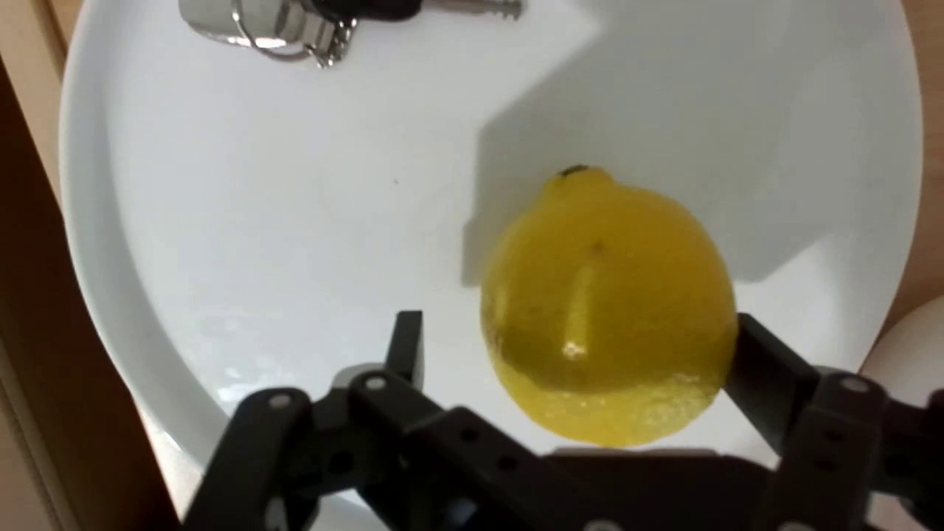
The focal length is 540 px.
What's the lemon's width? 6.5 centimeters
